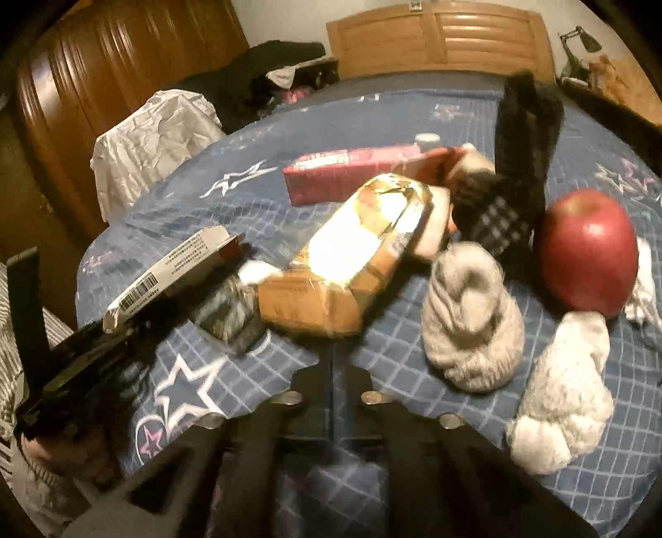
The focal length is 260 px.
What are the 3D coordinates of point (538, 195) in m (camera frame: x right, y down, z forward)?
(0.107, -0.045, 0.093)

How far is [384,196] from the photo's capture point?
5.45 inches

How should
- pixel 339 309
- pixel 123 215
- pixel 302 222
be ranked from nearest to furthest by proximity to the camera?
pixel 339 309
pixel 302 222
pixel 123 215

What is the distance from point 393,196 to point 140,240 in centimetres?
44.6

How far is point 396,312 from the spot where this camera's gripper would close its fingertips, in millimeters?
42

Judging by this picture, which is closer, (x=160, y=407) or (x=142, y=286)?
(x=160, y=407)

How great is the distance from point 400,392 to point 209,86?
1.97m

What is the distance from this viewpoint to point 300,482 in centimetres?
8.3

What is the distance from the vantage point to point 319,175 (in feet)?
0.72

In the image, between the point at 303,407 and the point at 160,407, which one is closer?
the point at 303,407

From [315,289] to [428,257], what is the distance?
6.6 cm

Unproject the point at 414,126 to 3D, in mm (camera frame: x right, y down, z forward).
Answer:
(148, -277, 371)

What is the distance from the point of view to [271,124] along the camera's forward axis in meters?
0.73

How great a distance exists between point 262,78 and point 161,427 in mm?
1801

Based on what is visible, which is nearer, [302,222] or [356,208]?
[356,208]

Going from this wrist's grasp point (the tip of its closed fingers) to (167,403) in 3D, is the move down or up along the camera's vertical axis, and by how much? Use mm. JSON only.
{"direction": "down", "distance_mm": 35}

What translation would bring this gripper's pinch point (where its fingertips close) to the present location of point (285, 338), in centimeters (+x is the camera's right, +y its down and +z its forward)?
(-2.8, -0.4, 1.5)

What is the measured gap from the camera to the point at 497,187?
104 mm

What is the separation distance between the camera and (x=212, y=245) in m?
0.18

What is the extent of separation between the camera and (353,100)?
68.5 cm

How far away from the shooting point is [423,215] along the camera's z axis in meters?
0.13

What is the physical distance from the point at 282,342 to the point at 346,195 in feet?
0.47

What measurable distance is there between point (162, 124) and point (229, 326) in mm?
1370

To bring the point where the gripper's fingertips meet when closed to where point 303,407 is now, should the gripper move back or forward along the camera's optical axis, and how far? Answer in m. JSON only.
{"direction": "back", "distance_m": 0.047}

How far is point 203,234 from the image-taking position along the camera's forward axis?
17.3 cm

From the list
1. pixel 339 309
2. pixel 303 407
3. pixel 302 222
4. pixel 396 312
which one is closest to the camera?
pixel 303 407

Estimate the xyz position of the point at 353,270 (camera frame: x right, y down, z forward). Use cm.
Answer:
(1.1, -0.6, 12.0)
